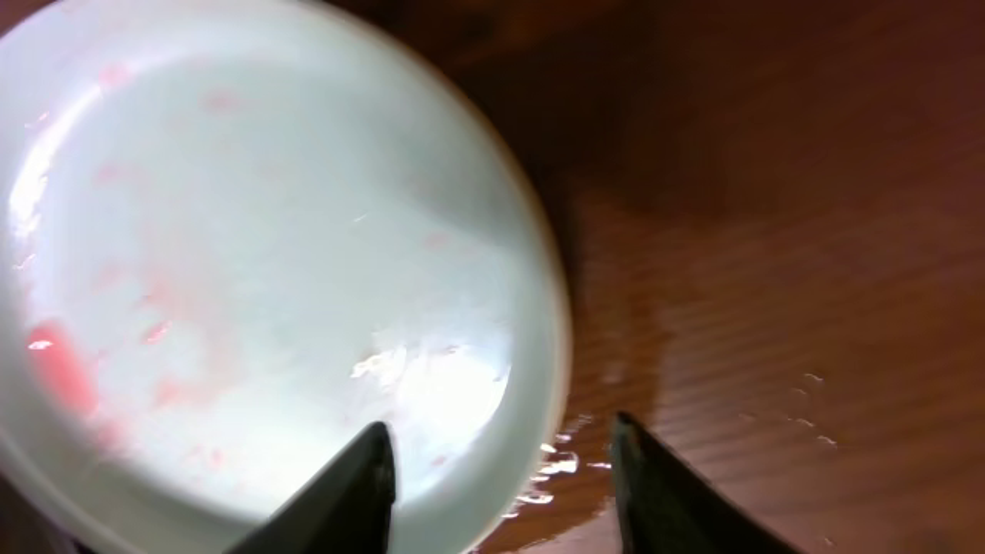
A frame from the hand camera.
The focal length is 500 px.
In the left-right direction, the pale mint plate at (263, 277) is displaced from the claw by 7 centimeters to the left.
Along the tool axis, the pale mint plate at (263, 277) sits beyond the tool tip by 7 centimeters.
